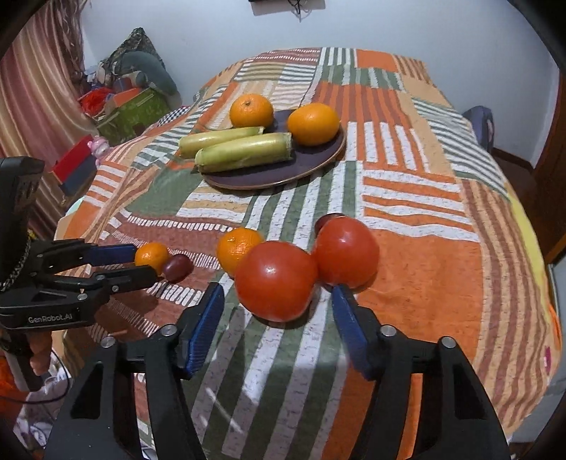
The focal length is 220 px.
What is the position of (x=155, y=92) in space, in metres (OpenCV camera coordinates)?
(-0.899, -1.050, 1.168)

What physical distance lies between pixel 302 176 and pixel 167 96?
1.69m

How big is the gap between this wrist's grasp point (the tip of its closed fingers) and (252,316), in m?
0.03

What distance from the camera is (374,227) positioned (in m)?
0.16

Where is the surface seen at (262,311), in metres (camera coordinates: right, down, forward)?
(-0.008, 0.041, 0.112)

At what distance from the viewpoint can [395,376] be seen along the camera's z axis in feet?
0.16

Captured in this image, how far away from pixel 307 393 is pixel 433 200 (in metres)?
0.20

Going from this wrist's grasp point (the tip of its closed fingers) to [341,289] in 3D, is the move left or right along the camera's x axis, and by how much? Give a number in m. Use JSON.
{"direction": "right", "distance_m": 0.031}

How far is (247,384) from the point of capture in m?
0.10

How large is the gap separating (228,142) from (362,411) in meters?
0.28

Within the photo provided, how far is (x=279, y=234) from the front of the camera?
180 millimetres

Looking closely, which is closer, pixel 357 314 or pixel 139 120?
pixel 357 314

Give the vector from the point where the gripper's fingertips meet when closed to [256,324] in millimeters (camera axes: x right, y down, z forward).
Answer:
(-14, 21, 2)

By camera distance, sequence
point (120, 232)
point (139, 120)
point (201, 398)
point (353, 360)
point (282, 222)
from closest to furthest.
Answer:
point (353, 360), point (201, 398), point (282, 222), point (120, 232), point (139, 120)

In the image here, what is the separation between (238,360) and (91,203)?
410 millimetres

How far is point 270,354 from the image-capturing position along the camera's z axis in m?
0.12

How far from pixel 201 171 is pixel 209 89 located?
45.3 cm

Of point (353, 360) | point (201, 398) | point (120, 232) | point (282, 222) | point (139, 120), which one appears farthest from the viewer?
point (139, 120)

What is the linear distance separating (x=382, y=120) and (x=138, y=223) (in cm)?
37.2

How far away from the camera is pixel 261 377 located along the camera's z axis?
0.10m

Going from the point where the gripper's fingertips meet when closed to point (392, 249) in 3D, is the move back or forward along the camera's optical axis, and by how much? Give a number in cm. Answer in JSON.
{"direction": "forward", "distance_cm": 1.9}

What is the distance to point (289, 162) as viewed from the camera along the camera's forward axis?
0.808ft

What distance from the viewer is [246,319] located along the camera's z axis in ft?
0.44

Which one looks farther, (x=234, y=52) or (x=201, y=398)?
(x=234, y=52)

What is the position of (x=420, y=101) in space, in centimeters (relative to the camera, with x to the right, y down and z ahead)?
(30.2, -28.2, 32.3)

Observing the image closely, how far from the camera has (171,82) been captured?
1.16m

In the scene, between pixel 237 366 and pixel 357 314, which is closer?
pixel 357 314
